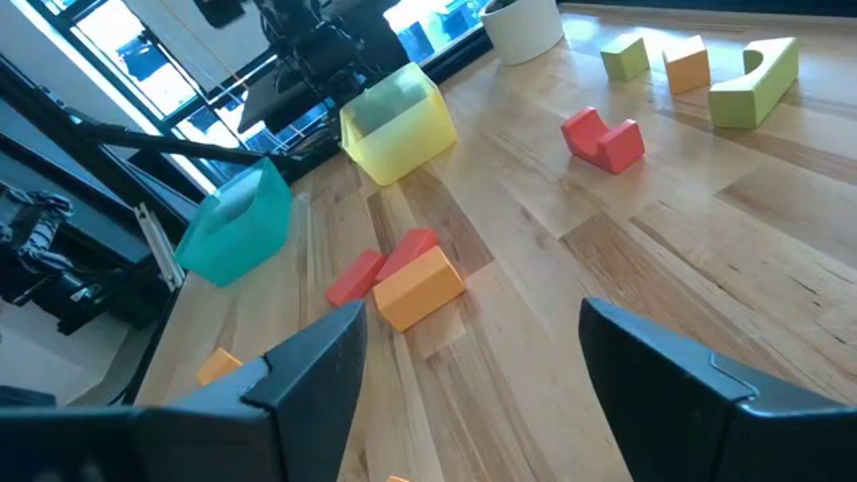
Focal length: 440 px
[request] If you extend the line from the light green block located at x=745, y=95 through the orange block located at x=423, y=285 beyond the orange block located at x=423, y=285, does it keep heading left or right horizontally?
[reply] left
[request] To wedge a folded napkin into the gap between the orange block located at x=423, y=285 and the light green block located at x=745, y=95, which side of the light green block located at x=745, y=95 should it go against, from the camera's view: left or right?
[reply] left
[request] A curtain is raised over the photo from its bottom edge. Which of the orange block located at x=423, y=285 or the light green block located at x=745, y=95 gets covered first?
[reply] the orange block
